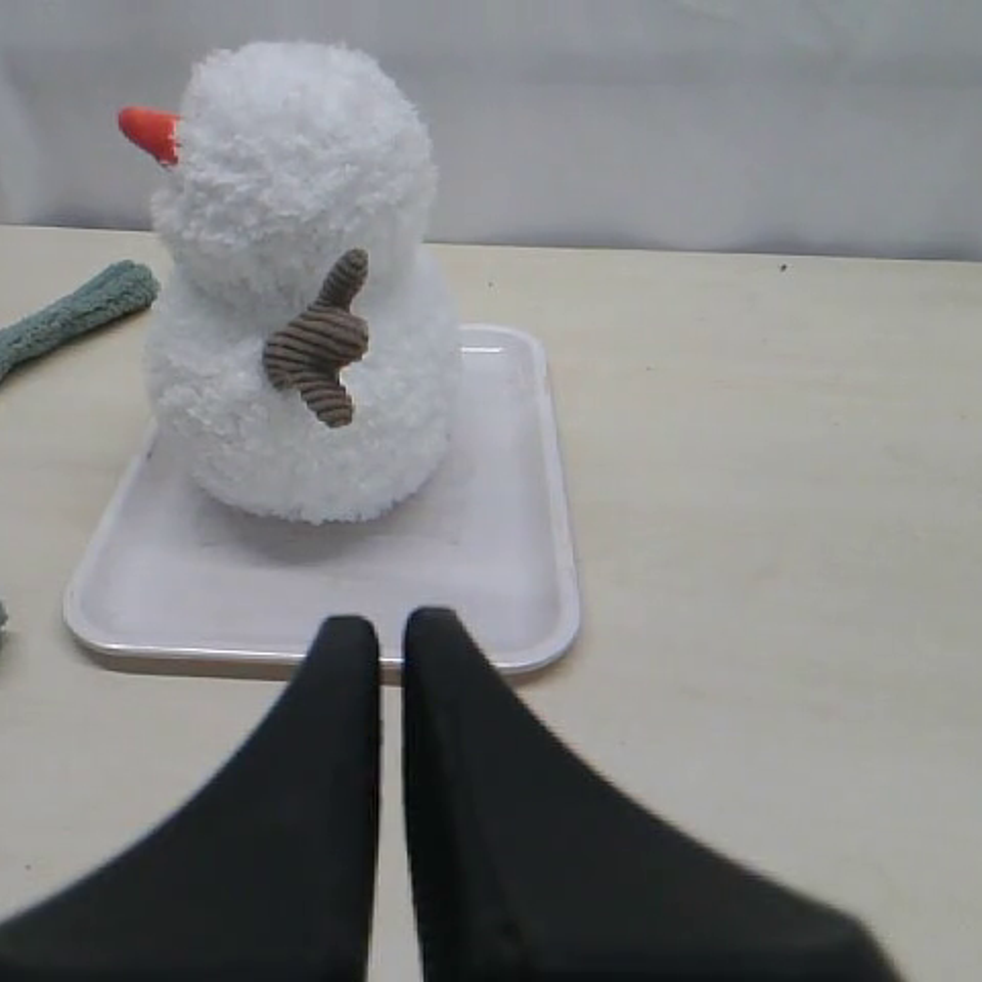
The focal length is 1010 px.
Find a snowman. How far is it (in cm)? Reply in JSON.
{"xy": [303, 338], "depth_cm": 33.7}
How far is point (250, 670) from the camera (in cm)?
36.9
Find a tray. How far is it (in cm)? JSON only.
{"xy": [185, 577], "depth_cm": 41.2}
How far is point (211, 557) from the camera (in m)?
0.423
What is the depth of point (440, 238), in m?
0.700
